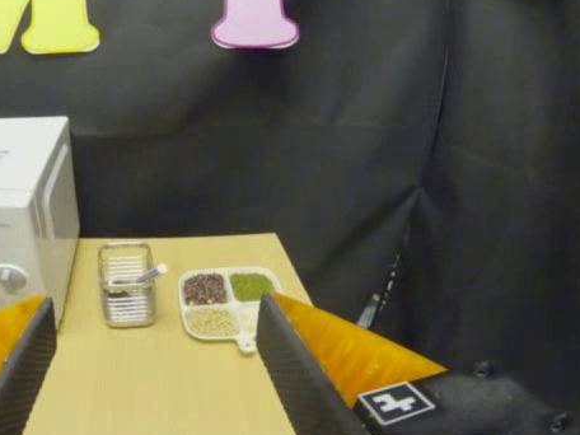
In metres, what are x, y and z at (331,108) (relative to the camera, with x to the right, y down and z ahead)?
(0.094, -0.246, 0.822)

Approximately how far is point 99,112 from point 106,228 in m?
0.28

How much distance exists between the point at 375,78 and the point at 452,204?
0.37 m

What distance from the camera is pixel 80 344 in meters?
0.47

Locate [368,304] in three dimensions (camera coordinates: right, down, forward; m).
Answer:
(0.251, 0.298, 1.203)

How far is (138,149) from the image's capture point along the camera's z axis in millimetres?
727

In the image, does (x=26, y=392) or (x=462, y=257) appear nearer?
(x=26, y=392)

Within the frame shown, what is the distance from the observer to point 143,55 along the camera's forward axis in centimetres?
64.3

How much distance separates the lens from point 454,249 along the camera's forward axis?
0.92 m

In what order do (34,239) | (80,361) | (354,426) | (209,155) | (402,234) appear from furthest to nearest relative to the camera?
1. (402,234)
2. (209,155)
3. (80,361)
4. (34,239)
5. (354,426)

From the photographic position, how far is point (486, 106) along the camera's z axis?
30.36 inches

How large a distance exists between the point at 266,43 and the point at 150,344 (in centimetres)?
61.4

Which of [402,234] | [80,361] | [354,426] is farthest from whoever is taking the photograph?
[402,234]

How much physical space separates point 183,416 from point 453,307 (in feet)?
2.36

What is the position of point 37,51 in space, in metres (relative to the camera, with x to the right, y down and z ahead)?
(-0.442, -0.338, 0.572)

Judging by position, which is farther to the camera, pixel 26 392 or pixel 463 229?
pixel 463 229

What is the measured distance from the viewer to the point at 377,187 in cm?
96.7

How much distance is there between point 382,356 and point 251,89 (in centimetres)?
71.2

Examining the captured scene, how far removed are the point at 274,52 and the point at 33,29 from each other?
461mm

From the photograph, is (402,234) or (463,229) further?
(402,234)

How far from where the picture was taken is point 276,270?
27.35 inches

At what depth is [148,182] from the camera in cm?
76.8

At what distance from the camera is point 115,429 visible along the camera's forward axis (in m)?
0.37
